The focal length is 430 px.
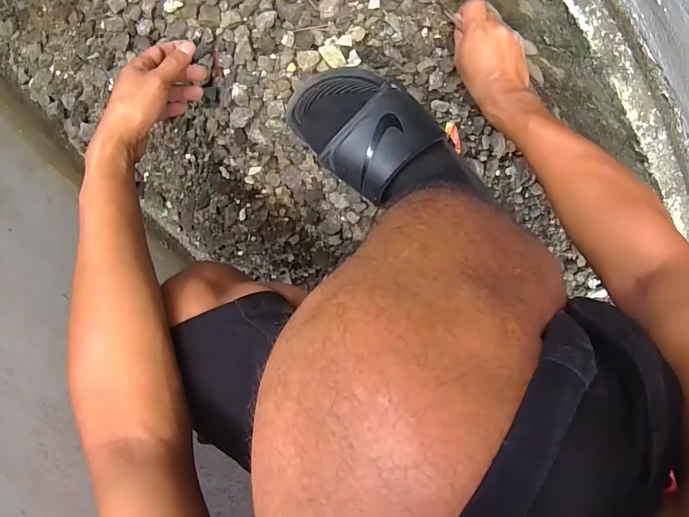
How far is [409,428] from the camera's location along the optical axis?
9.9 centimetres

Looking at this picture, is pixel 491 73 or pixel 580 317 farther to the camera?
pixel 491 73

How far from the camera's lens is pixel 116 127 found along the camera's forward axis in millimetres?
297

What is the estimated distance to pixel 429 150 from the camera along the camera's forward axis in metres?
0.448

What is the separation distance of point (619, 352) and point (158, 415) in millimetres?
257

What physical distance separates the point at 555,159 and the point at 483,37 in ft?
0.462

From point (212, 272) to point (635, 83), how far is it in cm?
38.2

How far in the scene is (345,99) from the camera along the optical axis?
426 millimetres

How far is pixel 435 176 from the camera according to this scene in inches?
18.17

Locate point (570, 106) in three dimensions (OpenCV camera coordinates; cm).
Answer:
(24.2, -16.4, 39.4)

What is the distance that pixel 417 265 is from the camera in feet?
0.488

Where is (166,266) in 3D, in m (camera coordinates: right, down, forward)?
(-0.213, 0.011, 0.481)

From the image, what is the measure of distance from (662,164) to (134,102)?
463 millimetres

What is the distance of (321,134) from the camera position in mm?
439

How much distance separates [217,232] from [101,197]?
25.8cm

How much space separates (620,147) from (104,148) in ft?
1.524

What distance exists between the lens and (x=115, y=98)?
307mm

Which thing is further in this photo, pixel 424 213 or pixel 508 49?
pixel 508 49

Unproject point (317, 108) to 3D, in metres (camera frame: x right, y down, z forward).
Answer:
(-0.030, -0.159, 0.436)

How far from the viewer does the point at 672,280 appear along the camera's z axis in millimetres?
233
